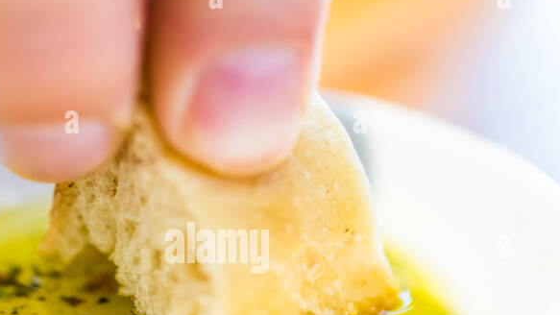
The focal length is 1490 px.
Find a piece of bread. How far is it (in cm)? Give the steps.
Pixel: (258, 249)
Edges: (51, 214), (388, 269)
Size in pixels = sqrt((388 - 51)^2 + (269 - 214)^2) = 341 px
True size ≈ 3.9 cm
Depth = focal length * true size / size in pixels = 1490 * 3.9 / 341 = 17.0 cm
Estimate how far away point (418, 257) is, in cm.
19.4
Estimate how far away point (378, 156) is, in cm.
20.5
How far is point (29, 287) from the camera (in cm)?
19.0
